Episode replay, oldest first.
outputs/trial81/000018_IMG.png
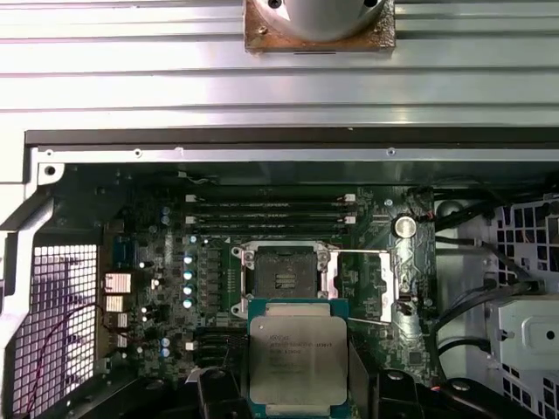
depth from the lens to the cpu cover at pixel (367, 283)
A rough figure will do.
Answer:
Approx. 0.33 m
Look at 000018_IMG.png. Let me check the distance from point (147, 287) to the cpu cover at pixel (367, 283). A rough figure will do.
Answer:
Approx. 0.21 m
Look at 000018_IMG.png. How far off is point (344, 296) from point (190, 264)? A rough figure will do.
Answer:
Approx. 0.15 m
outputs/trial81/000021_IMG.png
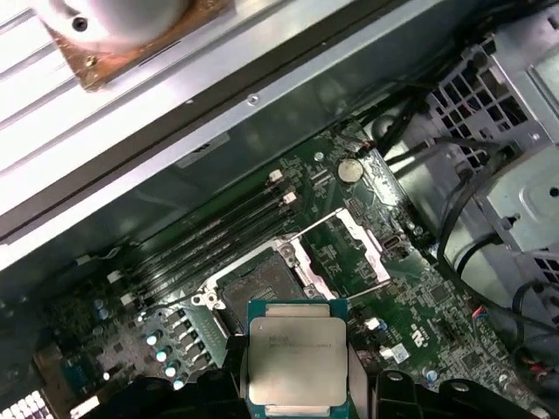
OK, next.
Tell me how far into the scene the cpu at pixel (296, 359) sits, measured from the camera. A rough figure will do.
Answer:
Approx. 0.15 m
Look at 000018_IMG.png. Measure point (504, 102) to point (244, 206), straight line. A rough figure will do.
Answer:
Approx. 0.29 m
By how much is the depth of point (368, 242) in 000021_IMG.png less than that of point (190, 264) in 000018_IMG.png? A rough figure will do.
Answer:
0.05 m
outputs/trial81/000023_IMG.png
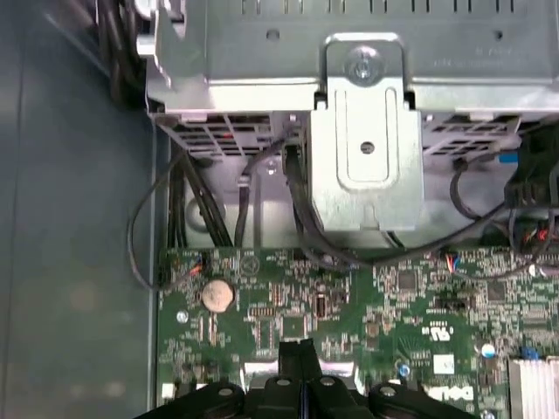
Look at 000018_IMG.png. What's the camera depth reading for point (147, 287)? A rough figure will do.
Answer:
Approx. 0.33 m
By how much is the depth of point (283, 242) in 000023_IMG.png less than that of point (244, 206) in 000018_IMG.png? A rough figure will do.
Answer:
0.09 m
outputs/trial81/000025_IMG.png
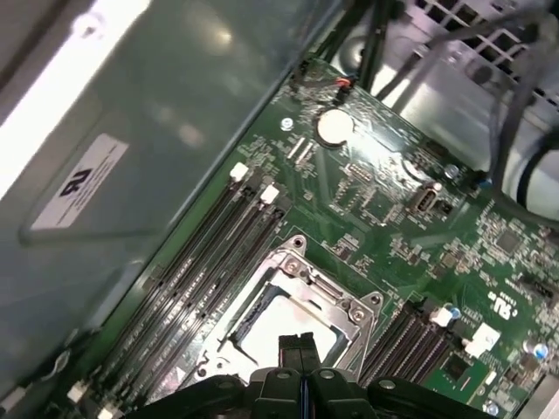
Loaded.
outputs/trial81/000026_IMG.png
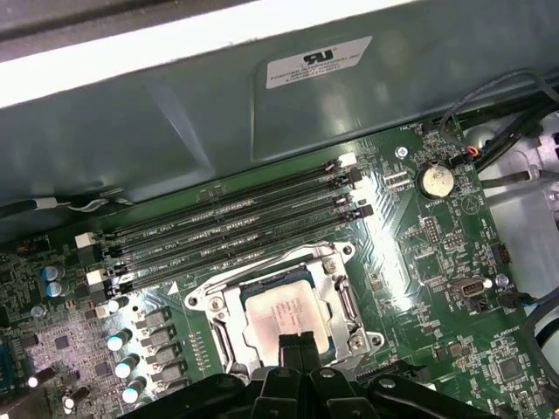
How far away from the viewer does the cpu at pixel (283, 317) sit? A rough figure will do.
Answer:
Approx. 0.19 m
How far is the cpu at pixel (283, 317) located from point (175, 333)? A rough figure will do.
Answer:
Approx. 0.06 m
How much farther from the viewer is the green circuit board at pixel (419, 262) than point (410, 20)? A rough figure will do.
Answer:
Approx. 0.12 m
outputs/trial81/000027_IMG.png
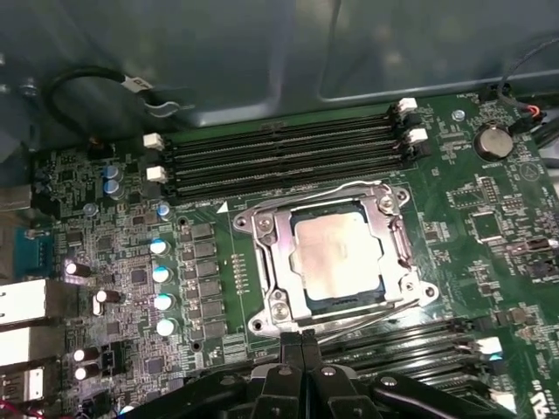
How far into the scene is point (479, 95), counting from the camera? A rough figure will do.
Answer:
Approx. 0.22 m
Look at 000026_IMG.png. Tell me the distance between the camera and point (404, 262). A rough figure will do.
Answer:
Approx. 0.21 m
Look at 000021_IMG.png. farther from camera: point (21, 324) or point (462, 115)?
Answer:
Point (462, 115)
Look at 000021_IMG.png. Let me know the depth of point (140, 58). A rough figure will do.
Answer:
Approx. 0.31 m
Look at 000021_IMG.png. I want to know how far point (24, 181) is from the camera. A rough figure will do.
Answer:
Approx. 0.31 m
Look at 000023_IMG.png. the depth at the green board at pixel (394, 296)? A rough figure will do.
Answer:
Approx. 0.22 m
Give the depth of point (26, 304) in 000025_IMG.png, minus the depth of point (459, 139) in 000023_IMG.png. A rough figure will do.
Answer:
-0.09 m
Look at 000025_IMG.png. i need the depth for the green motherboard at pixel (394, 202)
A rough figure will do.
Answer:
Approx. 0.20 m
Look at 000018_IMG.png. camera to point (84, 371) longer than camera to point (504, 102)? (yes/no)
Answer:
No
